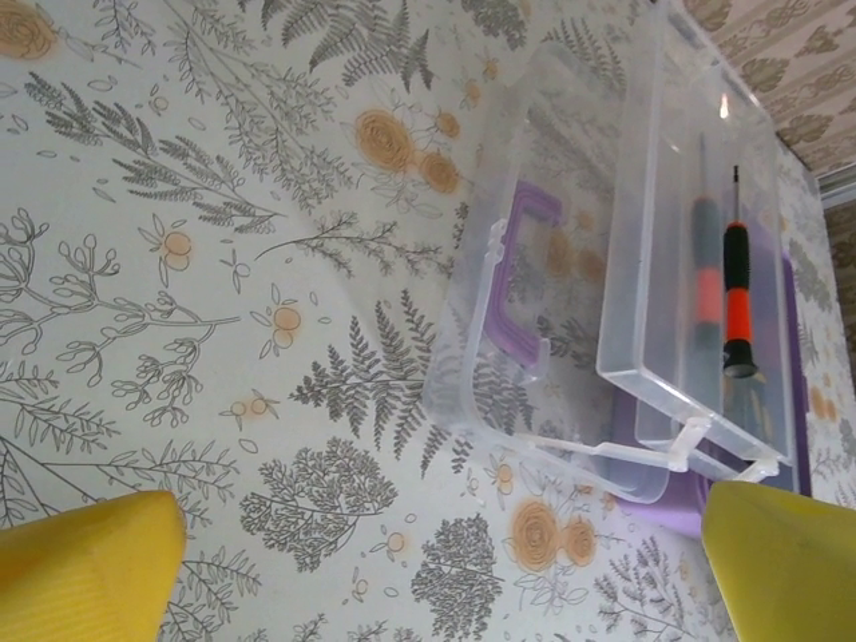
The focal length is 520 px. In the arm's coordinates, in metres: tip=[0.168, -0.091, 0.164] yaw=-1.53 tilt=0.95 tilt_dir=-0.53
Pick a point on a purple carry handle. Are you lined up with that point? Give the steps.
Purple carry handle: at (532, 201)
Spot straight below the gripper: (214, 496)
Offset right in the picture ≈ 0.187 m
Offset up in the picture ≈ 0.192 m
Picture right, in the arm's axes = (cos(yaw), sin(yaw)) = (cos(-1.53), sin(-1.53)) = (0.041, -0.999)
Picture up, in the arm's axes = (-sin(yaw), cos(yaw)) = (0.999, 0.041)
Move = offset right * picture right + offset up * picture up = 0.187 * (0.041, -0.999) + 0.192 * (0.999, 0.041) = (0.199, -0.179) m
Goal = tip + move = (0.168, -0.091) + (0.199, -0.179) = (0.367, -0.270) m
Length of the move = sqrt(0.199^2 + (-0.179)^2) = 0.268 m
Lined up (within 0.02 m)? 0.268 >= 0.02, so no
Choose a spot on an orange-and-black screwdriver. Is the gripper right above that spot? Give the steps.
Orange-and-black screwdriver: at (738, 367)
Spot straight below the gripper: (214, 496)
Offset right in the picture ≈ 0.211 m
Offset up in the picture ≈ 0.058 m
Picture right, in the arm's axes = (cos(yaw), sin(yaw)) = (cos(-1.53), sin(-1.53)) = (0.041, -0.999)
Picture up, in the arm's axes = (-sin(yaw), cos(yaw)) = (0.999, 0.041)
Move = offset right * picture right + offset up * picture up = 0.211 * (0.041, -0.999) + 0.058 * (0.999, 0.041) = (0.067, -0.208) m
Goal = tip + move = (0.168, -0.091) + (0.067, -0.208) = (0.235, -0.299) m
Length of the move = sqrt(0.067^2 + (-0.208)^2) = 0.219 m
Lined up (within 0.02 m)? 0.219 >= 0.02, so no
